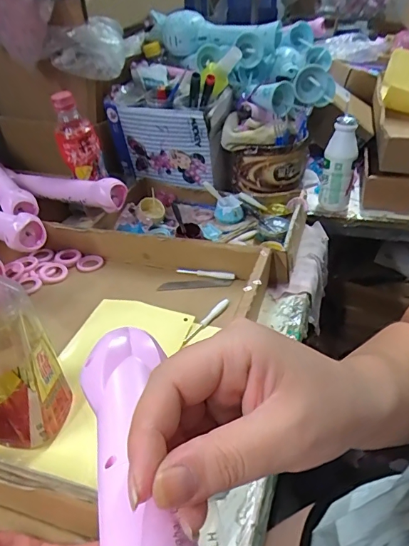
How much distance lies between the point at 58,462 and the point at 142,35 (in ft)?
2.220

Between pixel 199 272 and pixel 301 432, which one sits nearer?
pixel 301 432

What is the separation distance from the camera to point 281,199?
68.5 cm

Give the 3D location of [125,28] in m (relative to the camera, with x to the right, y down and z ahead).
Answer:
(-0.133, -0.413, 0.711)

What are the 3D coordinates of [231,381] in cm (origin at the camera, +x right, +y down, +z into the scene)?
(1.1, 4.3, 16.7)

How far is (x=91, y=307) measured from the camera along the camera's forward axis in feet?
1.716

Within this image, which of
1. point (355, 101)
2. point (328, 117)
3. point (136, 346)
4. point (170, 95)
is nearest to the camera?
point (136, 346)

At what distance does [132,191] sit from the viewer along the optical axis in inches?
27.39

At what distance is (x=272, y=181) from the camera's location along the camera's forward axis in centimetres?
68.2

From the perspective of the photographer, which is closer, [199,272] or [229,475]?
[229,475]

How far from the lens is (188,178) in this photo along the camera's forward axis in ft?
2.312

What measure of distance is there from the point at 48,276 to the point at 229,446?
48.2cm

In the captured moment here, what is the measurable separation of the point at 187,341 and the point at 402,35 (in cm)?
135.6

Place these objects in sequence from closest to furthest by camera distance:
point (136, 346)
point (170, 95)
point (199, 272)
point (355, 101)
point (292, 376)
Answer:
point (292, 376), point (136, 346), point (199, 272), point (170, 95), point (355, 101)

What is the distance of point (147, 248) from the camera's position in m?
0.584

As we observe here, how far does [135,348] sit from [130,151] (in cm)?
54.2

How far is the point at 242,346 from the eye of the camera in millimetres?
169

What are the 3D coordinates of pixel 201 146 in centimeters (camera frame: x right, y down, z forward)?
(-0.5, -19.9, 66.2)

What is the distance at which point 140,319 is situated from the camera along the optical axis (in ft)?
1.597

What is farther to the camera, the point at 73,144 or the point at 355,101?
the point at 355,101

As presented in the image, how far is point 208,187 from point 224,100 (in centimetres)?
13.9

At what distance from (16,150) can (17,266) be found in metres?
0.336

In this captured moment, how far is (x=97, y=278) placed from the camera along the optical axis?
57.8cm
